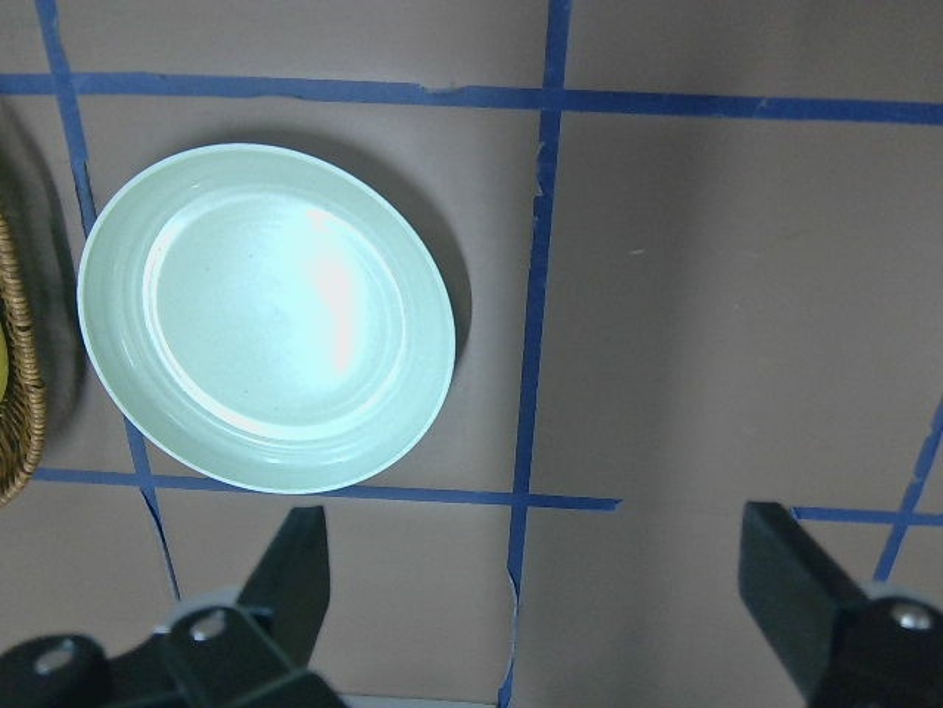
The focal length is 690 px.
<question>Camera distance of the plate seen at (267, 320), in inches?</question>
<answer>14.7 in</answer>
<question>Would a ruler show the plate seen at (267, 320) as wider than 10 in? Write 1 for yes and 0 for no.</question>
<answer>0</answer>
